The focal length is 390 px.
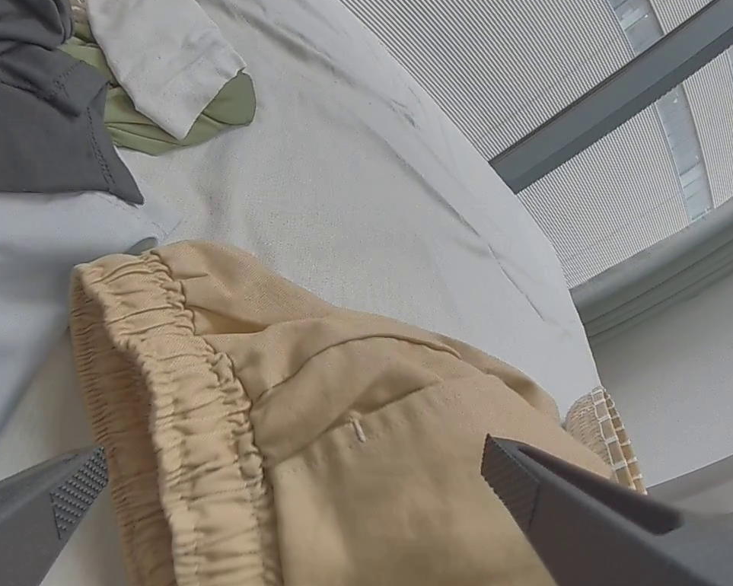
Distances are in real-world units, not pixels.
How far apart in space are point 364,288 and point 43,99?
24.8cm

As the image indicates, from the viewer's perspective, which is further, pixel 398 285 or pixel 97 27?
pixel 398 285

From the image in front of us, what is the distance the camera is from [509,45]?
3.661ft

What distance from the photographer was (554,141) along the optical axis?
1.29 meters

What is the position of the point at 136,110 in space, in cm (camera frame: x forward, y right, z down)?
(18.9, -13.2, -10.7)

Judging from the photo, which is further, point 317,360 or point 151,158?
point 151,158

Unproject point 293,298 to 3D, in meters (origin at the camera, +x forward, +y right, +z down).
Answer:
(0.143, -0.027, 0.002)

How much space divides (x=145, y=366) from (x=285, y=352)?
41 millimetres

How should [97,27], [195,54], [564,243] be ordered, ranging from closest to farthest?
[97,27], [195,54], [564,243]

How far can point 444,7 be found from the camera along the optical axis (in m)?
1.01

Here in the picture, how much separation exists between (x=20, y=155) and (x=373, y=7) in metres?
1.20

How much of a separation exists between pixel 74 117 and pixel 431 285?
0.35 meters

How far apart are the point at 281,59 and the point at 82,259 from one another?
1.203 feet

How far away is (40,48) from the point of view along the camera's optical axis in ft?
0.39

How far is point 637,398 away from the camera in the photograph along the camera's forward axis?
1.70m

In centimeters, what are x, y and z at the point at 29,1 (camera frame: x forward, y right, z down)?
(10.6, -14.7, -13.2)

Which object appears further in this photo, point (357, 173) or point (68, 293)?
point (357, 173)

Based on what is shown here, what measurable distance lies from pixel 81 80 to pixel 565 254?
71.64 inches

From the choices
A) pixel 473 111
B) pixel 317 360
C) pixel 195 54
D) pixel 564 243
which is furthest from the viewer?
pixel 564 243

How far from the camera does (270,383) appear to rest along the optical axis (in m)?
0.11

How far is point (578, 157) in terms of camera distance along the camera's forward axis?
1.31 m

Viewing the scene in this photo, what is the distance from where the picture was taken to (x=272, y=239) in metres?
0.25

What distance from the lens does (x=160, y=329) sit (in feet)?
0.34
